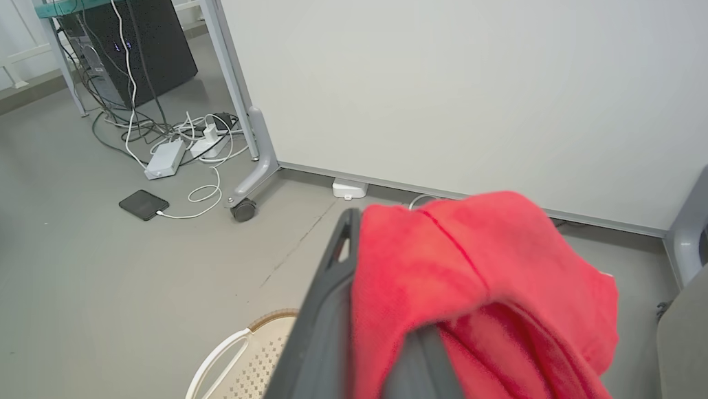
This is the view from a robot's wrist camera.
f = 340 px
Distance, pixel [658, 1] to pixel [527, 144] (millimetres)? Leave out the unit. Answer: 276
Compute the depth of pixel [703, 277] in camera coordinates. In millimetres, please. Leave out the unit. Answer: 359
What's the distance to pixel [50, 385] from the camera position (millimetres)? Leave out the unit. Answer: 610
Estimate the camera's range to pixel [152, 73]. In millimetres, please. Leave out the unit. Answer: 1846
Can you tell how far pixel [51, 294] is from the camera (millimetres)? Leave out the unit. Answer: 797
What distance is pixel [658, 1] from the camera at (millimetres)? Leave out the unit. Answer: 420
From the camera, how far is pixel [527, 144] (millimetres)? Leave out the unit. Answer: 625
